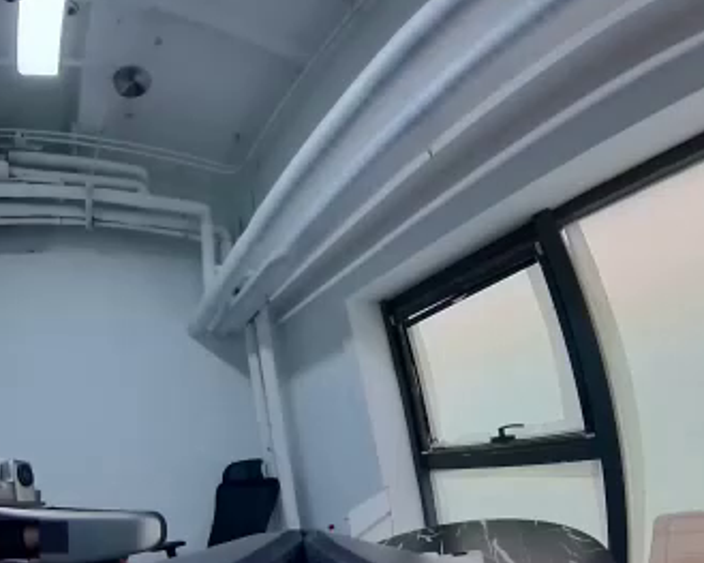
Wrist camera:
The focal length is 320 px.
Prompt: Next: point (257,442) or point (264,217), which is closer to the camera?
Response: point (264,217)

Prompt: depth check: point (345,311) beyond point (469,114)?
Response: yes

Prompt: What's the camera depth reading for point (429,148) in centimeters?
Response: 113 cm

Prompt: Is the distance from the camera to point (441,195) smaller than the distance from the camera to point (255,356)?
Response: yes

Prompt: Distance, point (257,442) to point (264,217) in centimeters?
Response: 160 cm

